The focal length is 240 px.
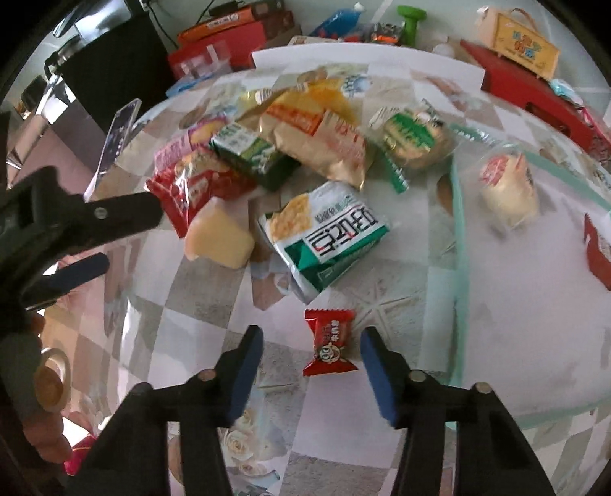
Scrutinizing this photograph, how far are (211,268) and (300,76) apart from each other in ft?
0.935

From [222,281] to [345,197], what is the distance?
4.05 inches

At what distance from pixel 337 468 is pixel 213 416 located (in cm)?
10.3

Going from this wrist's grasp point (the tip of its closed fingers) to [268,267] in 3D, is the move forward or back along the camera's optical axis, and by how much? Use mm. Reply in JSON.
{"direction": "forward", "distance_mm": 32}

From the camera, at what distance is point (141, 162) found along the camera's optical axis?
0.743ft

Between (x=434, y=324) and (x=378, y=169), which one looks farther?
(x=378, y=169)

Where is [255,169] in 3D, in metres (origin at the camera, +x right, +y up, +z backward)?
(-0.040, 0.073, -0.159)

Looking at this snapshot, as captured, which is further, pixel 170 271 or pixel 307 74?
pixel 307 74

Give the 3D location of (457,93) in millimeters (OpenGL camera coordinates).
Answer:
(201, 238, -202)

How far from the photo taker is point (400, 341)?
0.129m

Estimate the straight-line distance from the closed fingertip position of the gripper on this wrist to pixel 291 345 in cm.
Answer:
1.9

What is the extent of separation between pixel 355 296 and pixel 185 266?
13.4 cm

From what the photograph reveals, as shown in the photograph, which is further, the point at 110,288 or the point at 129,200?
the point at 110,288

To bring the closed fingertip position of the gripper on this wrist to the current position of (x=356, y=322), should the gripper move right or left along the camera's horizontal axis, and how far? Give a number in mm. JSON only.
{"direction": "right", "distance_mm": 28}

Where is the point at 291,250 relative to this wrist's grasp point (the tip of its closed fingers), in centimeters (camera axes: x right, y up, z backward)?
(-1.1, 4.7, -0.2)

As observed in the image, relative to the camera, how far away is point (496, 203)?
0.372 ft

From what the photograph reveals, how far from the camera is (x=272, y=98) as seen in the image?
12.8 centimetres

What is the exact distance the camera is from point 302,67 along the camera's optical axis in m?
0.256

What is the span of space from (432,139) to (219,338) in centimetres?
20.2

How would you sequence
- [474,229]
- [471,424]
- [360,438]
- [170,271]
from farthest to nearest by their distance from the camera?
[170,271] > [474,229] > [360,438] > [471,424]

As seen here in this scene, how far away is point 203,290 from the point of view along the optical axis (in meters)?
0.162

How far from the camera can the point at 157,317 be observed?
6.26 inches

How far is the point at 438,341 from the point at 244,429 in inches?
5.32

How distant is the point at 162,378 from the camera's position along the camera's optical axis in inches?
5.53

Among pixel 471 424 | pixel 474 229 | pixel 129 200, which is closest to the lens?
pixel 471 424

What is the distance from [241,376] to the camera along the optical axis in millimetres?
78

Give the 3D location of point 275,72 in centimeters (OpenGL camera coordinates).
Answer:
(-5.2, 29.8, -26.0)
